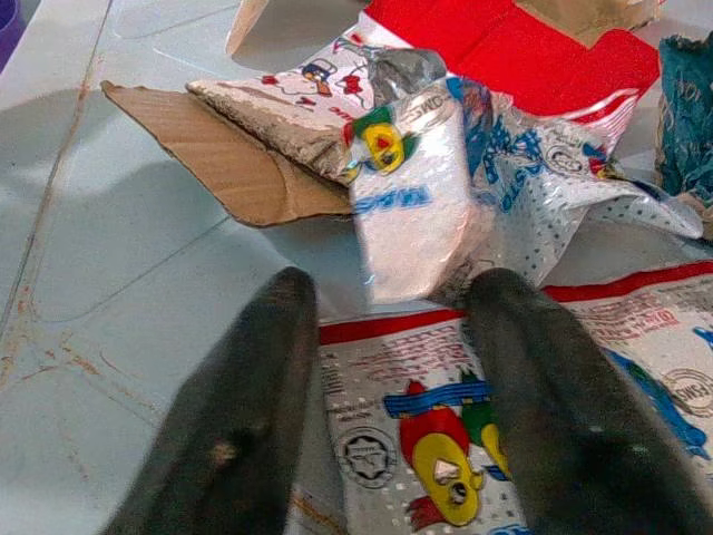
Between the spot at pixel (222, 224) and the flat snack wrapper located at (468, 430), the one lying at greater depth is the spot at pixel (222, 224).
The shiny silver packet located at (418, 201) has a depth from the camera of 3.5 inches.
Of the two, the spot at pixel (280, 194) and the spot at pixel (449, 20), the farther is the spot at pixel (449, 20).
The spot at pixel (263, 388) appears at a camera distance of 2.7 inches.
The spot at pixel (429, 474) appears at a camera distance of 3.3 inches.
